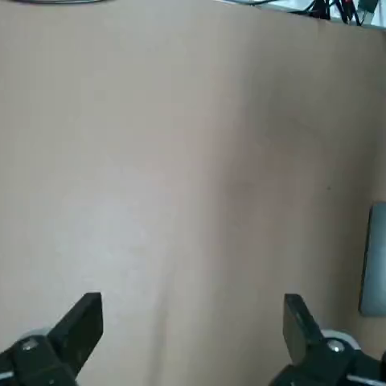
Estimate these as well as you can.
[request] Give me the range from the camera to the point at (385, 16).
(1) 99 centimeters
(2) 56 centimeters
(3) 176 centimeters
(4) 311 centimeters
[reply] 2
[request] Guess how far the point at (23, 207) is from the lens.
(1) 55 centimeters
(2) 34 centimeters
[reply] 1
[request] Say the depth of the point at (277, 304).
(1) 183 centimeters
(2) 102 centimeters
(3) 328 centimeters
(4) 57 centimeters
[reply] 4
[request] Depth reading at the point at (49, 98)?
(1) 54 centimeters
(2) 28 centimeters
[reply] 1
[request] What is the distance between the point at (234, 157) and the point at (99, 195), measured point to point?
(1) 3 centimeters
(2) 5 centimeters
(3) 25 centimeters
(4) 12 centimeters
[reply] 3
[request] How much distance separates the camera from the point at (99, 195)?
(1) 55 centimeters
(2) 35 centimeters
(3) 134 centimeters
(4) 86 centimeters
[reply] 1
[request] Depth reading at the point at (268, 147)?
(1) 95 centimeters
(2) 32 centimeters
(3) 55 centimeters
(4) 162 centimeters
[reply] 3
